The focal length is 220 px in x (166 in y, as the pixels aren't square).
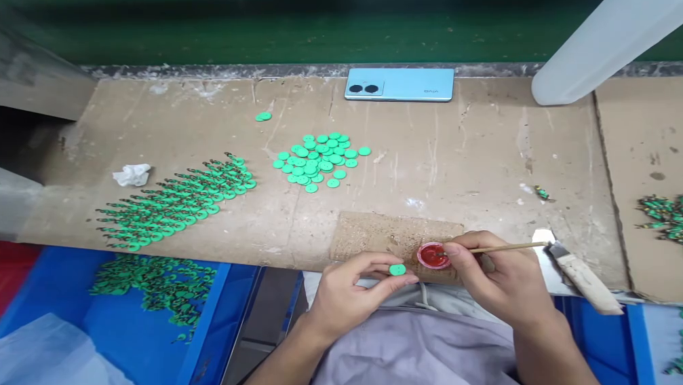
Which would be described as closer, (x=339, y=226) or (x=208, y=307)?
(x=339, y=226)

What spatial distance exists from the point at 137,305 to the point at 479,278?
2.430ft

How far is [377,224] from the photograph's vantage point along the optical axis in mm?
277

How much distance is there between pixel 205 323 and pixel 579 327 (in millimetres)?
710

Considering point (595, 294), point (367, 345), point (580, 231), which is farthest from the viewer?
point (367, 345)

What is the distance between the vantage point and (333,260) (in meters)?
0.27

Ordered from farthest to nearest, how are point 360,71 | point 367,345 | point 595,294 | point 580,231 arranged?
1. point 360,71
2. point 367,345
3. point 580,231
4. point 595,294

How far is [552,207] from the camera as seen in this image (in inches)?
9.89

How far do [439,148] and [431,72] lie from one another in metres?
0.16

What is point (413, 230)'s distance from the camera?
26.6cm

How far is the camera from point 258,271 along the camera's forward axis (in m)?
0.50

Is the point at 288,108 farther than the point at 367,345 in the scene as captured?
Yes

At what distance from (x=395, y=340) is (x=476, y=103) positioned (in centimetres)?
47.2

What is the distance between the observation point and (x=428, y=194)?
0.29 metres

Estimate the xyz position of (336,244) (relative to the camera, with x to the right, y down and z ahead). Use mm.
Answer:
(-6, 91, 275)

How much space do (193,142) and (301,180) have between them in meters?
0.20

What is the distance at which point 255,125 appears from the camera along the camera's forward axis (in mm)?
374

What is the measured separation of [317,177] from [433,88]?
24.8cm

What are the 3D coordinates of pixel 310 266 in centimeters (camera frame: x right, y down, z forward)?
(-4.0, 12.9, 27.5)

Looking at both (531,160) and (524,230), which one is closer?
(524,230)

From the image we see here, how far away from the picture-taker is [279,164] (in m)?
0.34

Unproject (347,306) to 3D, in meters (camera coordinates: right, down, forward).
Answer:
(0.005, 0.147, 0.194)

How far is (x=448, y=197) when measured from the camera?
28.0cm
